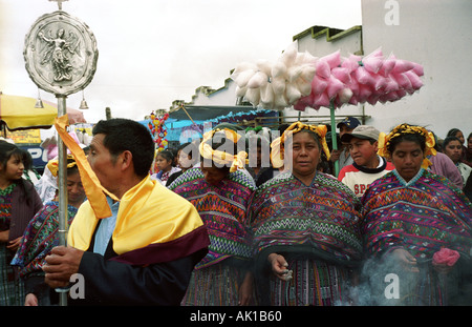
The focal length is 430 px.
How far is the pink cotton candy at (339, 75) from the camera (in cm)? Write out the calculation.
Endpoints: (332, 74), (349, 74)
Real span ≈ 16.1 cm
Span in the image = 349 - 332 = 17 px
Depth = focal length · real span / span in the image = 430 · 16.1 / 17 = 407.2 cm
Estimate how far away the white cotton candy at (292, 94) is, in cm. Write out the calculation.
Endpoints: (292, 85), (292, 104)
Real span ≈ 16.1 cm
Span in the image = 104 - 85 = 19 px
Depth = focal length · real span / span in the image = 430 · 16.1 / 19 = 364.4 cm
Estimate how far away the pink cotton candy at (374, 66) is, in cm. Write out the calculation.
Endpoints: (362, 61), (383, 61)
Real span ≈ 19.0 cm
Span in the image = 383 - 362 = 21 px
Depth = focal length · real span / span in the image = 430 · 19.0 / 21 = 389.0 cm
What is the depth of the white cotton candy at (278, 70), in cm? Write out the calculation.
Endpoints: (279, 60), (279, 77)
Real span ≈ 13.3 cm
Span in the image = 77 - 60 = 17 px
Depth = focal length · real span / span in the image = 430 · 13.3 / 17 = 336.4 cm
